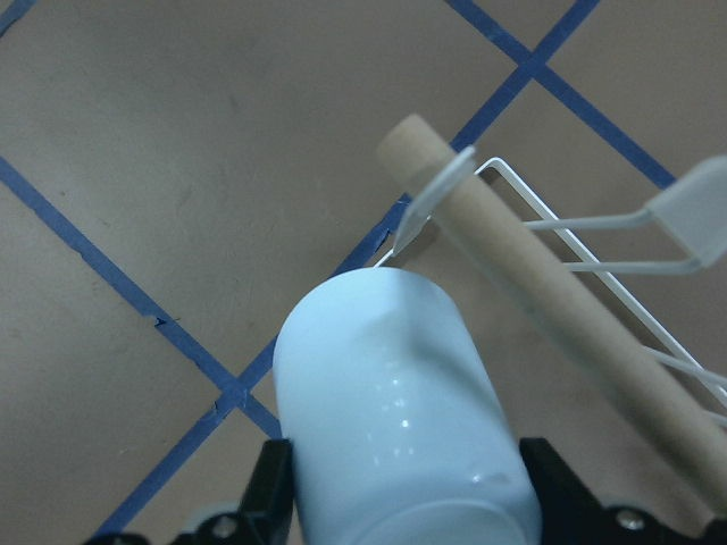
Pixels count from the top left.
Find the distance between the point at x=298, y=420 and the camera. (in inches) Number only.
5.9
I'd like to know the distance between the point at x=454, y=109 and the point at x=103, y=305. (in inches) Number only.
8.6
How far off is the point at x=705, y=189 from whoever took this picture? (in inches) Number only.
5.0
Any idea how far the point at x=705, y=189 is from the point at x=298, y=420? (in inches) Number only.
4.8
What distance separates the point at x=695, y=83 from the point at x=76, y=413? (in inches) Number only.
14.9
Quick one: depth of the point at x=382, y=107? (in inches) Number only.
11.3
